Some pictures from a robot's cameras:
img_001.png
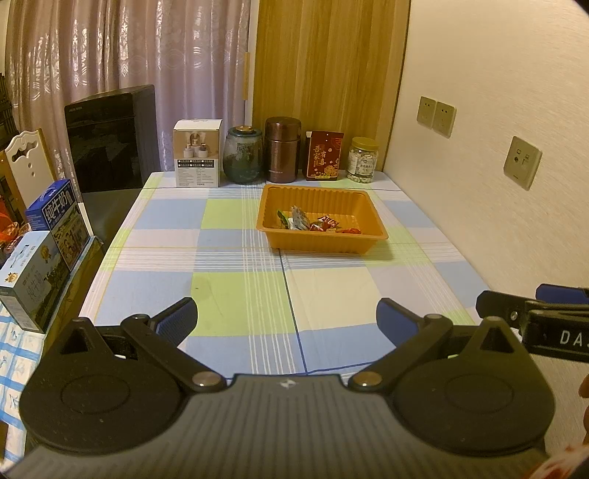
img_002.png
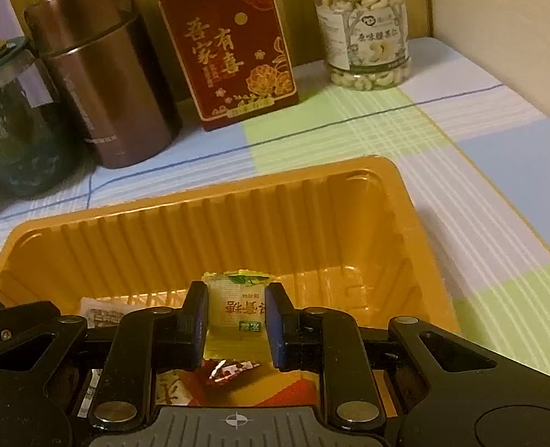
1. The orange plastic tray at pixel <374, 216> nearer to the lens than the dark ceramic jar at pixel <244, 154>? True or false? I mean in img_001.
True
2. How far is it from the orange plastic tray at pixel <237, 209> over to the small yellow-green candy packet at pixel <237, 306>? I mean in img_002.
It comes to 12.3 centimeters.
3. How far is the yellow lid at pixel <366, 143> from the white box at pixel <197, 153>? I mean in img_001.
About 52.6 centimeters apart.
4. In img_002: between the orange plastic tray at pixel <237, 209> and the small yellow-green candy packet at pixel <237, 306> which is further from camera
Probably the orange plastic tray.
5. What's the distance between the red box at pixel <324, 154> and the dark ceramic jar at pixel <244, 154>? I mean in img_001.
It comes to 24.6 centimeters.
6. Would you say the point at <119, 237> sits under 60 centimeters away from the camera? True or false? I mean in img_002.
True
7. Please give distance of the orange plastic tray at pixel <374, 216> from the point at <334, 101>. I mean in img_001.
Straight line: 45.1 centimeters.
